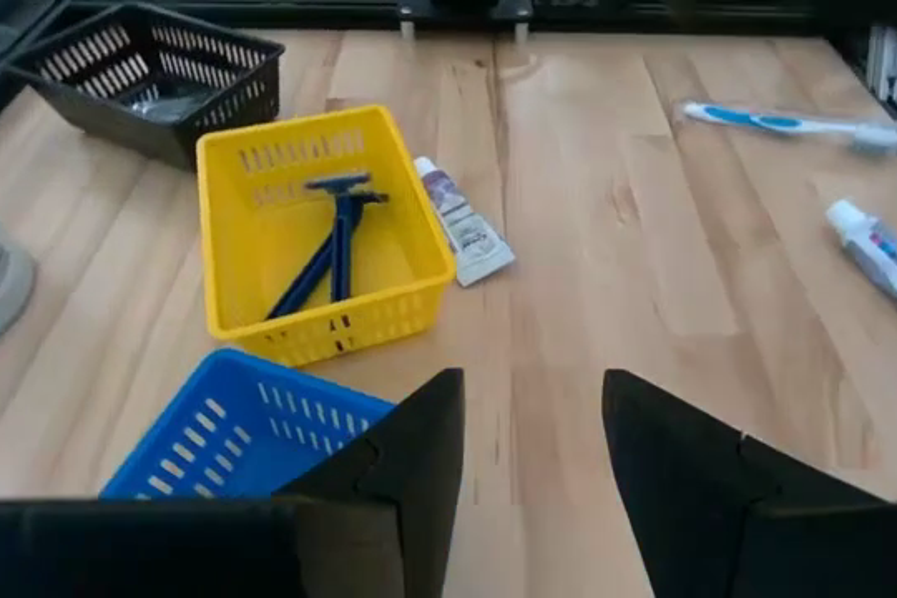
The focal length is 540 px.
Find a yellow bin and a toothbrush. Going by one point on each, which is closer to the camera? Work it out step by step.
Yellow bin: pixel (268, 216), depth ≈ 34.6 cm
Toothbrush: pixel (876, 138), depth ≈ 41.1 cm
Compare the depths: 34.6 < 41.1
Closer: yellow bin
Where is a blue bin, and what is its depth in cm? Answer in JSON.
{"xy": [256, 421], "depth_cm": 24.7}
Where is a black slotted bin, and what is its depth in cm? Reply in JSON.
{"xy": [142, 55], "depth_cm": 43.5}
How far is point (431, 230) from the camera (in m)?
0.274
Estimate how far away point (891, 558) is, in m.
0.039
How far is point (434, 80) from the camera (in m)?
0.462
